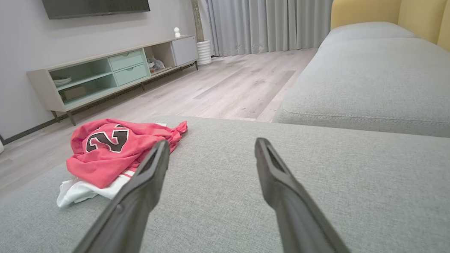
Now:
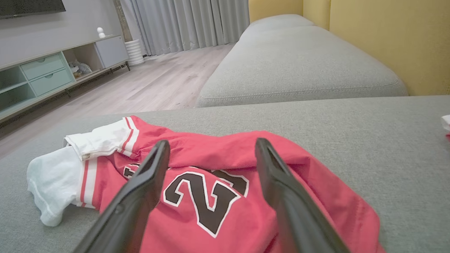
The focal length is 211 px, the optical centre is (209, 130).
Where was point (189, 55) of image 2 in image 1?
[257, 59]
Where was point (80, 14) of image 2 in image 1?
[161, 14]
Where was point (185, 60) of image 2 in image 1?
[253, 64]
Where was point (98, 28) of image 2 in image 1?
[175, 28]
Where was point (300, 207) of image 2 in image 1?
on the gripper
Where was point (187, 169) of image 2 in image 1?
hidden
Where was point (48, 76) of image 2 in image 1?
[129, 69]
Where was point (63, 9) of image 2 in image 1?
[148, 9]
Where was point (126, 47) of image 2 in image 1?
[197, 47]
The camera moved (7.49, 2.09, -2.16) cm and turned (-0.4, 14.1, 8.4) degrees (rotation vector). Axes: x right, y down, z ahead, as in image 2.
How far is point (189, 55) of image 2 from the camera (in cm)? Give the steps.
Match in image 1: (257, 59)
Lens distortion: small
Without the rotation = (257, 59) rotated by (0.4, -14.1, -8.4) degrees = (194, 56)
Parallax in x = 194 - 189 = 5 px, too small to triangulate
Depth by eye: about 318.5 cm
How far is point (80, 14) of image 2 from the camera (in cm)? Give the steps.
Match in image 1: (161, 14)
Lens distortion: small
Without the rotation = (161, 14) rotated by (0.4, -14.1, -8.4) degrees = (82, 13)
Parallax in x = 82 - 80 = 2 px, too small to triangulate
Depth by eye: about 258.0 cm
